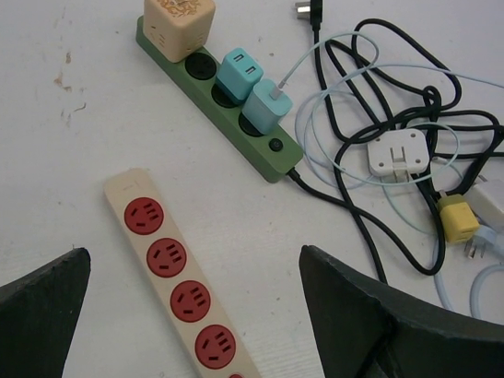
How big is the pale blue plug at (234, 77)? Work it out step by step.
Actual span ≈ 4.7 cm
Opposite edges: (222, 90), (253, 60)
Span in the image = √((253 − 222)² + (90 − 60)²) = 43 px
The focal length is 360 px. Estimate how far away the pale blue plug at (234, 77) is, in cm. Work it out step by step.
Distance = focal length × actual span ÷ span in the image = 360 × 4.7 ÷ 43 = 39.3 cm
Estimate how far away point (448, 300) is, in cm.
41.3
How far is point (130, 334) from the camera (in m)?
0.329
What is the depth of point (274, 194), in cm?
40.8
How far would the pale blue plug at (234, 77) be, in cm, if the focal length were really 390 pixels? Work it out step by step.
Distance = focal length × actual span ÷ span in the image = 390 × 4.7 ÷ 43 = 42.6 cm
